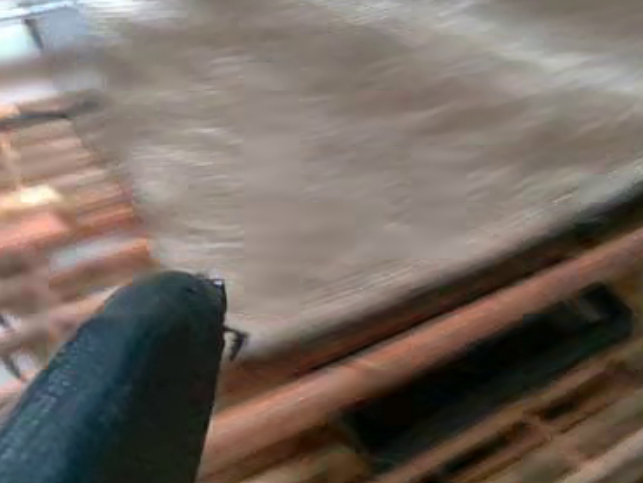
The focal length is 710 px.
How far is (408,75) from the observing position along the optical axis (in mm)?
304

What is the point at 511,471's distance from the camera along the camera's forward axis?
512mm

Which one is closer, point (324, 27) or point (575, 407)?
point (324, 27)

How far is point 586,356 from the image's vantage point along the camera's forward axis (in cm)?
55.2

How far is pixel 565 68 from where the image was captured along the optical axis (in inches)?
13.67

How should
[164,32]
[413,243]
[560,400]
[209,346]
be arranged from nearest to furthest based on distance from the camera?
[209,346]
[164,32]
[413,243]
[560,400]

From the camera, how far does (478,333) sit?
37.8cm

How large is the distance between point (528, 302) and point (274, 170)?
0.578ft

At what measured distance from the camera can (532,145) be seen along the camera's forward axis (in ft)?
1.159

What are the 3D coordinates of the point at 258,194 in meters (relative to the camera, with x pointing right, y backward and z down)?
(-0.025, -0.297, -0.020)

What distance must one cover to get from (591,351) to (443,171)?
29.9 cm

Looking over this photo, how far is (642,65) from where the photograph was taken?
1.236 feet

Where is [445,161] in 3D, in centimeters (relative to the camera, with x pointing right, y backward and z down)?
(5.9, -33.1, -3.8)

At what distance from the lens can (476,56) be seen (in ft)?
1.039

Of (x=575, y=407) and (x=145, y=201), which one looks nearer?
(x=145, y=201)

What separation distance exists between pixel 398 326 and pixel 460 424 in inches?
6.80

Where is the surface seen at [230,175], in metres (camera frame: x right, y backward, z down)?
(-0.036, -0.291, -0.027)

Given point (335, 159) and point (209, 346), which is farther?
point (335, 159)

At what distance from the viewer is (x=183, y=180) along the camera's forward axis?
0.287 metres

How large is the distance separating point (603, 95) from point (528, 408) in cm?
26.7

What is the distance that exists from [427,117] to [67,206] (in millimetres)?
317

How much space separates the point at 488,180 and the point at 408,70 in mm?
78

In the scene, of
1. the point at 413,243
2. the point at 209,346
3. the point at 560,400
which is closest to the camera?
the point at 209,346
